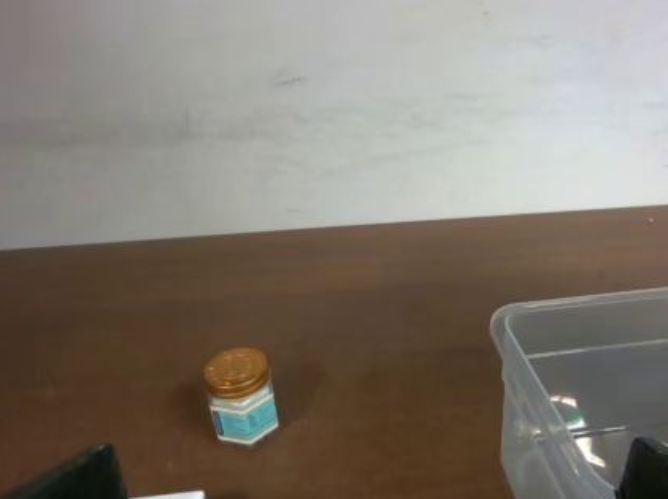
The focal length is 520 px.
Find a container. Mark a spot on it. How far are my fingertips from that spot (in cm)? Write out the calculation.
Where the fingertips would meet: at (372, 468), depth ≈ 9.5 cm
Container: at (237, 371), depth ≈ 31.0 cm
Ahead = object depth - fingertip depth = 31.0 - 9.5 = 21.5 cm
Right of the fingertips ≈ -8.4 cm
Down from the fingertips ≈ 1.8 cm
Total distance = √(ahead² + right² + down²) = √(21.5² + (-8.4)² + 1.8²) = 23.2 cm
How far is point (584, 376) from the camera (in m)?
0.296
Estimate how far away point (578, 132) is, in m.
0.599
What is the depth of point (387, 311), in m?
0.458
